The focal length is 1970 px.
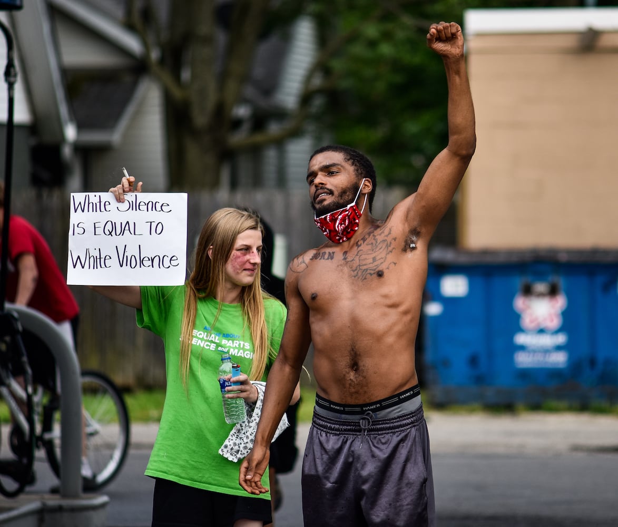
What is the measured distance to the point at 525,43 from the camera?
24.0m

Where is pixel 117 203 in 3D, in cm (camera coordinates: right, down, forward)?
(-79, -24, 806)

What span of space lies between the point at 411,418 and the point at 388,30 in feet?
86.5

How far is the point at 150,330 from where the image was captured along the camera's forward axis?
27.1 feet

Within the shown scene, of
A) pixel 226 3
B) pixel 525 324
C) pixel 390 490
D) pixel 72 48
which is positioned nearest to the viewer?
pixel 390 490

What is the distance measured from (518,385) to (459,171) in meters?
14.1

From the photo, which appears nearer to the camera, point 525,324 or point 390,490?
point 390,490

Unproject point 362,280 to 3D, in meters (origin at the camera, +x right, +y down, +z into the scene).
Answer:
(0.20, 0.06, 7.30)

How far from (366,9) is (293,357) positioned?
27342 millimetres

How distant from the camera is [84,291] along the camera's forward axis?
23.8m

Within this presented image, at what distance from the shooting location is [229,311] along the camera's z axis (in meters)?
8.09

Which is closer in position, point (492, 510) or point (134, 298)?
point (134, 298)

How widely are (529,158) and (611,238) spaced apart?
1.36 m

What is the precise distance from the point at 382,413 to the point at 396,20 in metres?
27.1

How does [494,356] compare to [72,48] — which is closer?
[494,356]

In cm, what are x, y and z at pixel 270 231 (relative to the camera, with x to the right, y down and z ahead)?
(-22, -18, 1115)

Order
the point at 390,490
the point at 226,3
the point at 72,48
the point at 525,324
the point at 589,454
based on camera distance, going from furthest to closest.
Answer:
the point at 226,3
the point at 72,48
the point at 525,324
the point at 589,454
the point at 390,490

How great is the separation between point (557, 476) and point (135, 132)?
2435cm

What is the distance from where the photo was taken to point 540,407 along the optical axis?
21.1 meters

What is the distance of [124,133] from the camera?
128ft

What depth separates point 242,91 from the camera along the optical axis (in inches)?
1378

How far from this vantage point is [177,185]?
30953mm

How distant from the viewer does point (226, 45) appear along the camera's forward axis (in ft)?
138
